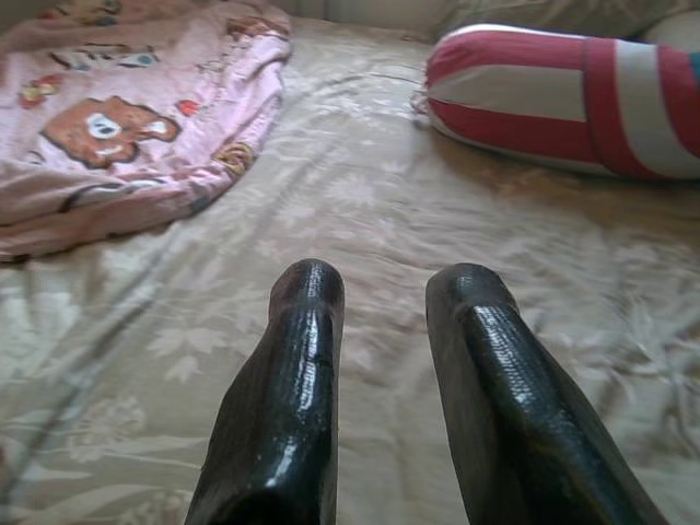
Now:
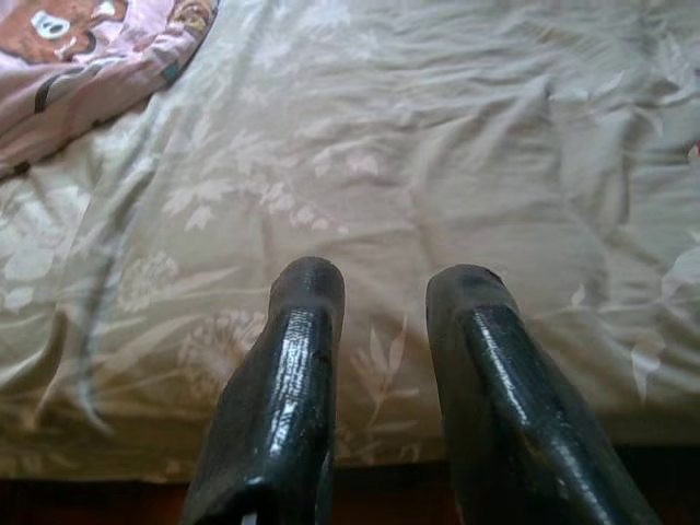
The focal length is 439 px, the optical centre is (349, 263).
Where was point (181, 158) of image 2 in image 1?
[182, 296]
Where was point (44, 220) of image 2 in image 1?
[21, 322]
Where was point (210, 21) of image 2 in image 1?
[249, 166]
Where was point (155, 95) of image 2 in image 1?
[177, 223]
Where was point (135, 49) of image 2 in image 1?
[173, 176]
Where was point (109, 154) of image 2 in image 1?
[115, 273]
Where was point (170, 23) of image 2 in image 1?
[212, 161]
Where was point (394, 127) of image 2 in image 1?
[394, 324]
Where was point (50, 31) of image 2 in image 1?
[100, 131]
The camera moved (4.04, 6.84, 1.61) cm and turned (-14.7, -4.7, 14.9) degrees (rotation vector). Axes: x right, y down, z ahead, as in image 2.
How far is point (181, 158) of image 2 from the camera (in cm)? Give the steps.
Match in image 1: (182, 296)
Lens distortion: small
Corrected for the turn = (182, 296) rotated by (14.7, 4.7, -14.9) degrees = (221, 221)
Shift in y = 221 − 158 = 63 px
Pixels from centre = 221 − 263 = -42 px
Depth = (focal length × move down − pixels from centre × move ahead) / shift = (439 × 6.84 − (-42) × 1.61) / 63 = (3002.76 − (-67.62)) / 63 = 3070.38 / 63 = 48.7 cm
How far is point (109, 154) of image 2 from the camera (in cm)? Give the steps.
Match in image 1: (115, 273)
Lens distortion: small
Corrected for the turn = (115, 273) rotated by (14.7, 4.7, -14.9) degrees = (153, 216)
Shift in y = 216 − 154 = 62 px
Pixels from centre = 216 − 263 = -47 px
Depth = (focal length × move down − pixels from centre × move ahead) / shift = (439 × 6.84 − (-47) × 1.61) / 62 = (3002.76 − (-75.67)) / 62 = 3078.43 / 62 = 49.7 cm
